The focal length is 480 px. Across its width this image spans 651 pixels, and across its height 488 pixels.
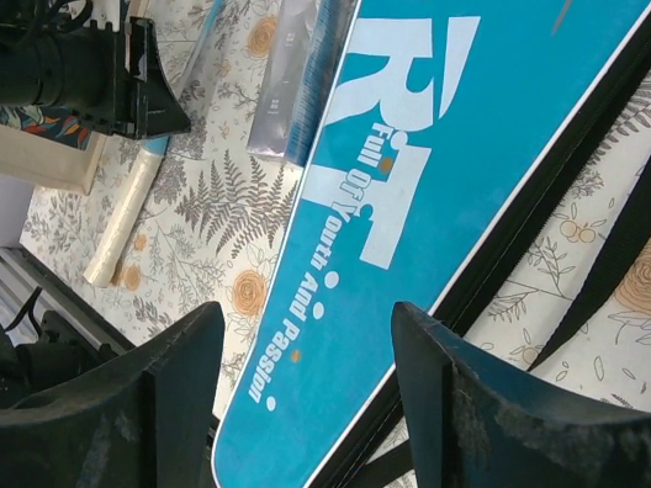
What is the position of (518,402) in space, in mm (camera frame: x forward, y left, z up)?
(72, -29, -24)

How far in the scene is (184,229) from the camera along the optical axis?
0.479m

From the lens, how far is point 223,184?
0.455 m

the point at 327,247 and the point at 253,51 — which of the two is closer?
the point at 327,247

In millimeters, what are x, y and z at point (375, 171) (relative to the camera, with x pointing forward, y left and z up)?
(337, -34, 50)

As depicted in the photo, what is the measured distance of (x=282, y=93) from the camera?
0.362 m

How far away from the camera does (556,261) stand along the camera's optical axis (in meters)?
0.283

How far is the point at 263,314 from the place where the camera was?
378mm

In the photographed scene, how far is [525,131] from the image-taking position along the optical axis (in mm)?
279

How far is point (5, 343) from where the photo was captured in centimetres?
46.5

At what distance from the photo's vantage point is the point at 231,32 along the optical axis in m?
0.478

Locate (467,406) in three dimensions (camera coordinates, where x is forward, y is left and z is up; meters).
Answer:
(0.080, -0.023, -0.027)

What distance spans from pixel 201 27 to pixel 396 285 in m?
0.369

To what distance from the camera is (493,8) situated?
30.4cm

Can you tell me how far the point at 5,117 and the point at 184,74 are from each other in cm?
19.6

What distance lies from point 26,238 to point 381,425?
0.612 metres

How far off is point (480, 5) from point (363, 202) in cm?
14.5

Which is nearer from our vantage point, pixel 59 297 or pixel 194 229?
pixel 194 229

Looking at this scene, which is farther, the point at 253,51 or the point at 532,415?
the point at 253,51

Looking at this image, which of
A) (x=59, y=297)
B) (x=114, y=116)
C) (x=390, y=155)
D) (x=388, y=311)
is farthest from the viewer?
(x=59, y=297)

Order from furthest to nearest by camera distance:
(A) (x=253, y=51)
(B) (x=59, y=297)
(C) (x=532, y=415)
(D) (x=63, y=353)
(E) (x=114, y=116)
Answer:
(B) (x=59, y=297) → (D) (x=63, y=353) → (A) (x=253, y=51) → (E) (x=114, y=116) → (C) (x=532, y=415)

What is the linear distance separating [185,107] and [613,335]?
43.3cm

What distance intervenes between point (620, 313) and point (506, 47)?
167mm
